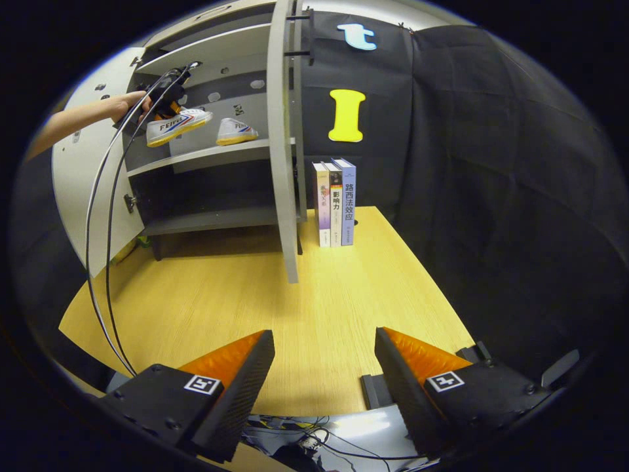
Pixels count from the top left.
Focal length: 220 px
Camera distance of the spot at 357,309? Report lengths in centimeters. Round it. Answer in JSON. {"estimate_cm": 39}
Given 80 cm, is the wooden tabletop located at 268,294 nearer the camera than that? Answer in JSON. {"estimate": true}
